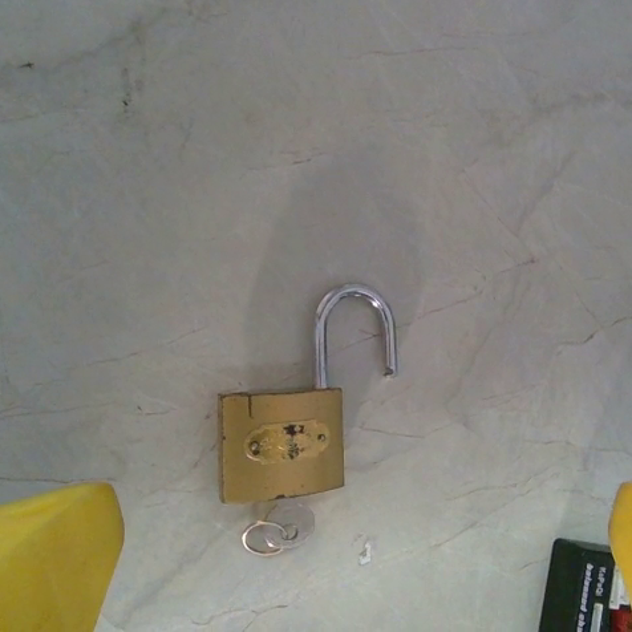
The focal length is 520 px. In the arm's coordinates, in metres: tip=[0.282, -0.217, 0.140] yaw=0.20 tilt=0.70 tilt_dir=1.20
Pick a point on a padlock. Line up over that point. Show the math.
Padlock: pixel (279, 444)
Spot straight below the gripper: (242, 445)
Offset right in the image ≈ 0.013 m
Offset up in the image ≈ -0.001 m
Image right, in the arm's axes = (cos(yaw), sin(yaw)) = (cos(0.20), sin(0.20)) = (0.980, 0.199)
Image up, in the arm's axes = (-sin(yaw), cos(yaw)) = (-0.199, 0.980)
Move = offset right × image right + offset up × image up = 0.013 × (0.980, 0.199) + (-0.001) × (-0.199, 0.980) = (0.013, 0.002) m
Target = tip + move = (0.282, -0.217) + (0.013, 0.002) = (0.295, -0.215) m
Length of the move = √(0.013² + 0.002²) = 0.013 m
Lined up before the move (within 0.02 m)? 0.013 < 0.02, so yes
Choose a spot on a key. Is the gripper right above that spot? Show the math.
Key: pixel (279, 530)
Spot straight below the gripper: (242, 445)
Offset right in the image ≈ 0.018 m
Offset up in the image ≈ -0.035 m
Image right, in the arm's axes = (cos(yaw), sin(yaw)) = (cos(0.20), sin(0.20)) = (0.980, 0.199)
Image up, in the arm's axes = (-sin(yaw), cos(yaw)) = (-0.199, 0.980)
Move = offset right × image right + offset up × image up = 0.018 × (0.980, 0.199) + (-0.035) × (-0.199, 0.980) = (0.025, -0.031) m
Target = tip + move = (0.282, -0.217) + (0.025, -0.031) = (0.307, -0.248) m
Length of the move = √(0.025² + (-0.031)²) = 0.040 m
Lined up (within 0.02 m)? 0.040 ≥ 0.02, so no
